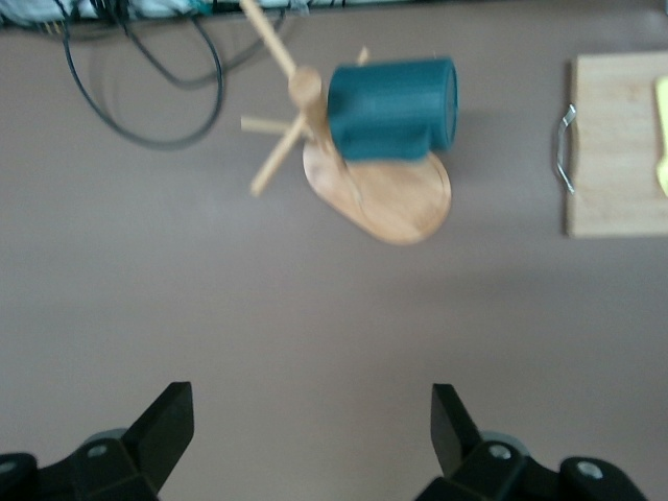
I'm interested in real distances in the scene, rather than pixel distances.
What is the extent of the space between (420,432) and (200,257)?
1.388 ft

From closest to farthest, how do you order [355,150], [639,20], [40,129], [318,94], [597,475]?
1. [597,475]
2. [318,94]
3. [355,150]
4. [639,20]
5. [40,129]

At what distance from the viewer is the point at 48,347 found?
2.045 ft

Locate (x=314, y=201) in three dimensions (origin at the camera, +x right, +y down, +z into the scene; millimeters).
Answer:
(-33, -76, 585)

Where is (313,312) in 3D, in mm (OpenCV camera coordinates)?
(-35, 85, 601)

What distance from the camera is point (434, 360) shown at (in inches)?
23.63

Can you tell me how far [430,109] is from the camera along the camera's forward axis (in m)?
0.307

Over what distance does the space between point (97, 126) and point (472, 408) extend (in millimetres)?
695

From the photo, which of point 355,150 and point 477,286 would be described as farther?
point 477,286

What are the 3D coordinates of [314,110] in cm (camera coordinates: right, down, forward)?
(-1.8, -11.6, 32.3)

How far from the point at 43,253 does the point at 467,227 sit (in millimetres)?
634

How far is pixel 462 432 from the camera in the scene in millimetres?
116

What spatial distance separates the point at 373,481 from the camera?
0.623 meters

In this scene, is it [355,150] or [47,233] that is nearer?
[355,150]

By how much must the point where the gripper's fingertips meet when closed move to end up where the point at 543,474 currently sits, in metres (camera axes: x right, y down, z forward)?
(0.063, -0.006, -0.061)

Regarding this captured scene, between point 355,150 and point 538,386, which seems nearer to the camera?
point 355,150

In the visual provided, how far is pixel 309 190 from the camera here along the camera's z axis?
584 millimetres

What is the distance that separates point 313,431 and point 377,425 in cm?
9.8

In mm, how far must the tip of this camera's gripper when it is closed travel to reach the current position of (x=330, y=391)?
471

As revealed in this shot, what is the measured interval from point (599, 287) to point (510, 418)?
232 mm

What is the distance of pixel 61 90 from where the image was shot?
584mm

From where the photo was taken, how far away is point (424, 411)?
60.9 centimetres

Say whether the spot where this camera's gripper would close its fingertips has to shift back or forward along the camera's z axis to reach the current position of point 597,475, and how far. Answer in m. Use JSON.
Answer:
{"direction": "back", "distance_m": 0.072}

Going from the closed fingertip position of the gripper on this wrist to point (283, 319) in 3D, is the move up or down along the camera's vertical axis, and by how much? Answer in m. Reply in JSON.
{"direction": "down", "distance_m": 0.035}

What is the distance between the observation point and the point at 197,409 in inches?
24.54

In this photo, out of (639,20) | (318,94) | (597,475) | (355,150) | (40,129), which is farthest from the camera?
(40,129)

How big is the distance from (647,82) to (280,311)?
1.936ft
